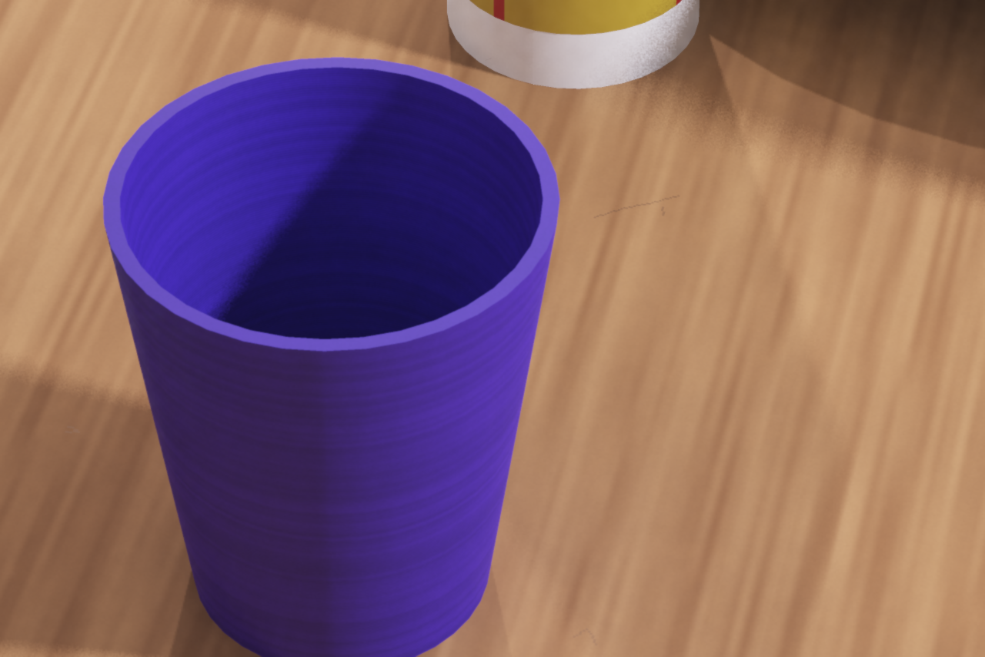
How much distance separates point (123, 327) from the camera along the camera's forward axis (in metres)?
0.867

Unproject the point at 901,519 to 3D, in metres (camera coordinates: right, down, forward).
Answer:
(0.080, 0.037, 0.826)

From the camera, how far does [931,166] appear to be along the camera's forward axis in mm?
907

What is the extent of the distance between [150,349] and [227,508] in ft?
0.117

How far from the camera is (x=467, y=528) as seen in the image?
77.9 cm

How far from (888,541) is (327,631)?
0.376ft

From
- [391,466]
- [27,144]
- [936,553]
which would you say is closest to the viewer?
[391,466]

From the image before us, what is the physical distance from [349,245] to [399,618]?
73 mm

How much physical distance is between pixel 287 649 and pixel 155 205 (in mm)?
88

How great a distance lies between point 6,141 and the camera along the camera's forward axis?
35.91 inches

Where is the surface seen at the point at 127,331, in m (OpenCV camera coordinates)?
(-0.075, 0.001, 0.866)

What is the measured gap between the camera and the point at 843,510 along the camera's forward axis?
828 millimetres

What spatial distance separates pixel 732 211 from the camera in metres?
0.896

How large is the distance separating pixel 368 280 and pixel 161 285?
46 millimetres

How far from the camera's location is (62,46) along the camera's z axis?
0.937m

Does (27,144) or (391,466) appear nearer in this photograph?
(391,466)

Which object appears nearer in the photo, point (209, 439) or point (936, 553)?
point (209, 439)

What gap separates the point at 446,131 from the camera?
2.570 ft

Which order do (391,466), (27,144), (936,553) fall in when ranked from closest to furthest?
(391,466) < (936,553) < (27,144)

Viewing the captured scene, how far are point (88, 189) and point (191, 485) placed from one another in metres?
0.145

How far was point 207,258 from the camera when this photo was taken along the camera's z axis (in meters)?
0.793

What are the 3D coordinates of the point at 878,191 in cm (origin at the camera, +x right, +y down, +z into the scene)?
(8.2, -2.9, 90.0)
